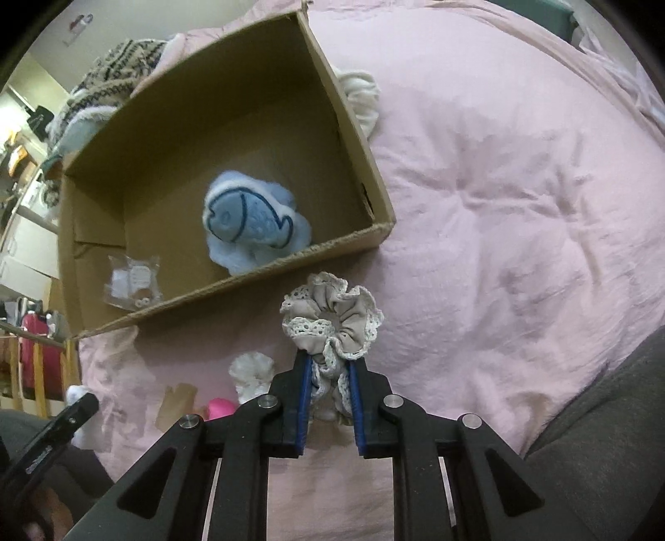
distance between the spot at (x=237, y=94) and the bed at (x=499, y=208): 256 mm
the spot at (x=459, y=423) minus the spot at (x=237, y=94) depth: -111 mm
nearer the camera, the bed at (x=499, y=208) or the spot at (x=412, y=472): The spot at (x=412, y=472)
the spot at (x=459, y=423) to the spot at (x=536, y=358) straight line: 113 mm
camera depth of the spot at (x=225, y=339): 197 mm
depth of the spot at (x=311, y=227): 203 mm
